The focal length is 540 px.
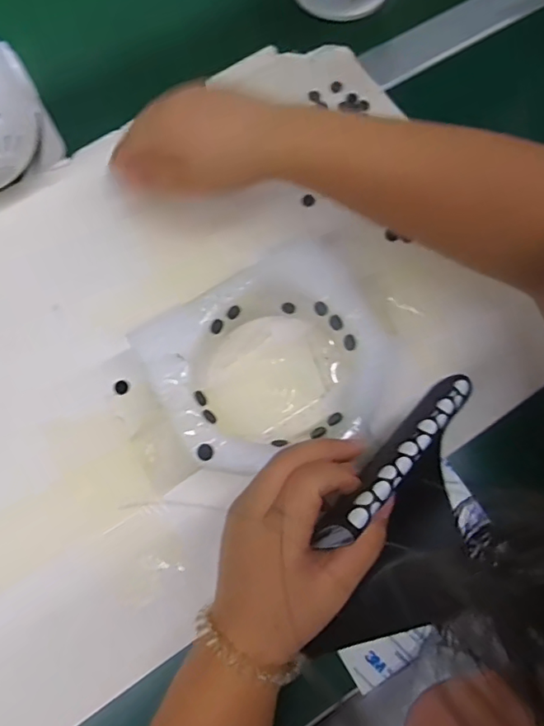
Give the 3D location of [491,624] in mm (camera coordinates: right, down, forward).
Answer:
(123, 146, 301)

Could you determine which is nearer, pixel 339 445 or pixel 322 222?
pixel 339 445

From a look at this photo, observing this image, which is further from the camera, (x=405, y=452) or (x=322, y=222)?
(x=322, y=222)

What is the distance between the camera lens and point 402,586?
333 mm

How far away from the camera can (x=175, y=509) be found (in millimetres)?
343

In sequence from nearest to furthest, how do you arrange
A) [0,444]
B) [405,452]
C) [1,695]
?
1. [405,452]
2. [1,695]
3. [0,444]

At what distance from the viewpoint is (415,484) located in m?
0.350

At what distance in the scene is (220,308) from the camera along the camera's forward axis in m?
0.352

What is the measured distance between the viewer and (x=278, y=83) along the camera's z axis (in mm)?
433

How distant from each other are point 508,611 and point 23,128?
0.422 meters

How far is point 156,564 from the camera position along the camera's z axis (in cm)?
33.7

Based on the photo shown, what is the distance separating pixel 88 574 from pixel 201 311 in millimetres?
181

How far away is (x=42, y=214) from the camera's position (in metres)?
0.414

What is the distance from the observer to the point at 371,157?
12.96 inches

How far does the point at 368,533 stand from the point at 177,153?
0.821ft

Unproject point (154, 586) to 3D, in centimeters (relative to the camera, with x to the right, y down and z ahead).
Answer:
(-7.3, 13.9, 33.4)

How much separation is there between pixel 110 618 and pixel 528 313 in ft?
1.061

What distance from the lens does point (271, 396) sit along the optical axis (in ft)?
1.213

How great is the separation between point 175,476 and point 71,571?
87 millimetres

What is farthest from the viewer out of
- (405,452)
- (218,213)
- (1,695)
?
(218,213)

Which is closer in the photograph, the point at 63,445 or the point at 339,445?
the point at 339,445

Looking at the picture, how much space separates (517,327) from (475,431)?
0.292ft

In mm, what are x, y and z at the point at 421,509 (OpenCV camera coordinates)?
(96, 94, 346)
